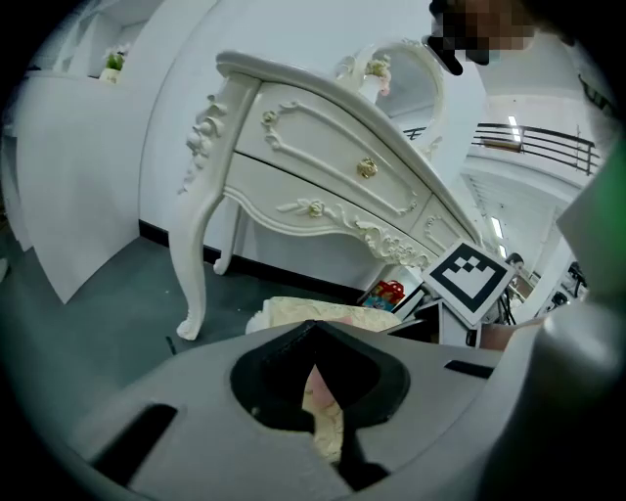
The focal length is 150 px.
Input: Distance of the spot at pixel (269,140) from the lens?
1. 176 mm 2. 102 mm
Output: 1
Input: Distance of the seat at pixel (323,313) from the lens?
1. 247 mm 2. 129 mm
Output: 1
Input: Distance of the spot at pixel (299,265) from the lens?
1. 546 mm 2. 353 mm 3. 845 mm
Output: 3
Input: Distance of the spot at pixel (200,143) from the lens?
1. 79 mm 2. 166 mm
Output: 2
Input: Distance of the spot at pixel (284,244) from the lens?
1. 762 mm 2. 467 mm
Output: 1
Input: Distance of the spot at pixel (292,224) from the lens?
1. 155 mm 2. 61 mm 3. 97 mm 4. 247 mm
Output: 4
